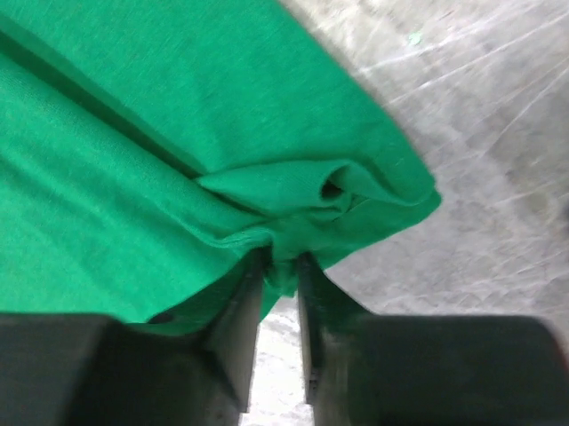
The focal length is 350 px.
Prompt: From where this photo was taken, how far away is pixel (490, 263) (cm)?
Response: Pixel (490, 263) sits about 14.6 cm away.

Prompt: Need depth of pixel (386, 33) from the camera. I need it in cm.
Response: Looks like 10.1 cm.

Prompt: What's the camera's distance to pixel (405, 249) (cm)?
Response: 14.6 cm.

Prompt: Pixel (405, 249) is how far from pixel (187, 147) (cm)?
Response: I get 9.6 cm.

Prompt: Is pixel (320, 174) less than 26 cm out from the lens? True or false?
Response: True.

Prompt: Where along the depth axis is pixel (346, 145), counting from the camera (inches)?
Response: Close to 4.6 in.

